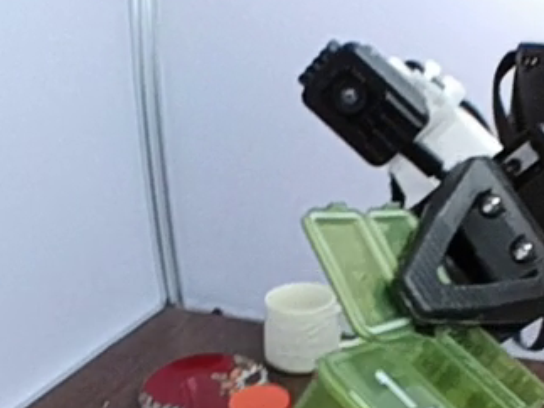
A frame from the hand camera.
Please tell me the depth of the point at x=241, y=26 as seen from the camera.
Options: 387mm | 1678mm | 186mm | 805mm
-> 805mm
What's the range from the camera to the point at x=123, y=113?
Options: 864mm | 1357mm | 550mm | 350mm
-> 864mm
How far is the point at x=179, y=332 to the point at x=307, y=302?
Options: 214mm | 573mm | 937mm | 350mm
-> 214mm
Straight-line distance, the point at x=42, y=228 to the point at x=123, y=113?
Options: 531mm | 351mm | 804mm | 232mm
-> 232mm
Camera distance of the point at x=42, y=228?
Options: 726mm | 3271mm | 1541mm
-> 726mm
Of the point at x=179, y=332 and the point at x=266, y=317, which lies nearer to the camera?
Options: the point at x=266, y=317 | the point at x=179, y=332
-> the point at x=266, y=317
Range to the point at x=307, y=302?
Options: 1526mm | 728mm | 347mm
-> 728mm
